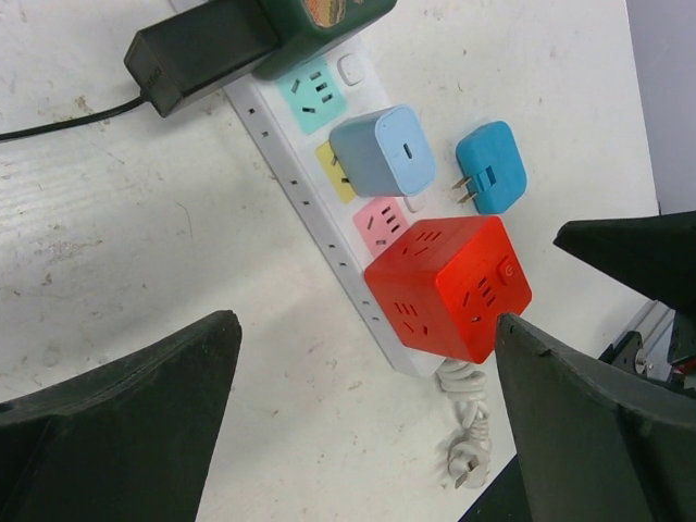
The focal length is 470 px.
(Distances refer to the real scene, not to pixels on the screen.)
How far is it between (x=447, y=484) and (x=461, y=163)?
0.812 feet

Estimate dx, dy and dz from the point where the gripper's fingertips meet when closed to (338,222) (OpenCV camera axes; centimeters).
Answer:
(-1.0, -4.0, 11.0)

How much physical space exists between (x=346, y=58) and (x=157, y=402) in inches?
8.49

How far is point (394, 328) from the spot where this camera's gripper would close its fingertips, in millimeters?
134

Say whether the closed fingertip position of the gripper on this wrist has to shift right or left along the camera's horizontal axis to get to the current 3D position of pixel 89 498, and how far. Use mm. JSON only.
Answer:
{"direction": "left", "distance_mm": 47}

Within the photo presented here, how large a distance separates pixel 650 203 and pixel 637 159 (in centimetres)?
6.6

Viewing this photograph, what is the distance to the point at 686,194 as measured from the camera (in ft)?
2.016

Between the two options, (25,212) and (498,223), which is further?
(498,223)

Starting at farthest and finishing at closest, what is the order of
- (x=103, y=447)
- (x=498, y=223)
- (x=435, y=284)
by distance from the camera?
(x=498, y=223) → (x=435, y=284) → (x=103, y=447)

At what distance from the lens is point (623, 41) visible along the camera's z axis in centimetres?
52.0

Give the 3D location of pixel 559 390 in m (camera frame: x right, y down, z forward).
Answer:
(0.043, 0.026, 0.092)

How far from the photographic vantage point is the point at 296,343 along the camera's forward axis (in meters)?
0.279

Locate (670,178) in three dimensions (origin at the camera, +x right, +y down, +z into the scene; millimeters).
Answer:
(450, -115, 622)

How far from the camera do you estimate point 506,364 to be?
13.3 cm

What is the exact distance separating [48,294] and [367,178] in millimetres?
154

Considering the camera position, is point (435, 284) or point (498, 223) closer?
point (435, 284)

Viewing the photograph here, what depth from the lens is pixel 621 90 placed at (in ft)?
1.697

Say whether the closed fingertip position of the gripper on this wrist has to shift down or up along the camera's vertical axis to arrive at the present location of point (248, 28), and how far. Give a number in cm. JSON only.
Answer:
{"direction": "up", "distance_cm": 10.9}

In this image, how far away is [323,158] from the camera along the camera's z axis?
25.3 centimetres

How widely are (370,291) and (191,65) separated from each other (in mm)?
151

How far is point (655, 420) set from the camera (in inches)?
2.44

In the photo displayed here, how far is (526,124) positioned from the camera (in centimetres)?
41.1

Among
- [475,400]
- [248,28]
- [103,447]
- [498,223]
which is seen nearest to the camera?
[103,447]

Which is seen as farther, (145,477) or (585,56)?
(585,56)

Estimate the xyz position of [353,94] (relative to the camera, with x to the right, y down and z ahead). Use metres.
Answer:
(0.004, -0.093, 0.264)

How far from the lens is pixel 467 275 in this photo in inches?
9.15
